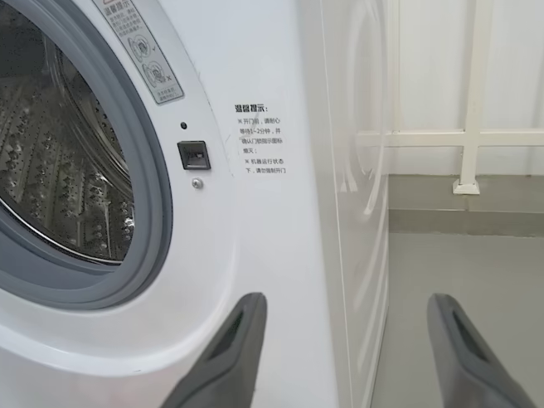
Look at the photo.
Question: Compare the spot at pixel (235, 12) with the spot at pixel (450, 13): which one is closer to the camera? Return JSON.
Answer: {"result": "spot at pixel (235, 12)"}

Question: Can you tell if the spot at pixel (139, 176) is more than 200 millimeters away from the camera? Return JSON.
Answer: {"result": true}

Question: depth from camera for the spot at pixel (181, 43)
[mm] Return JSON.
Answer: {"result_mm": 294}

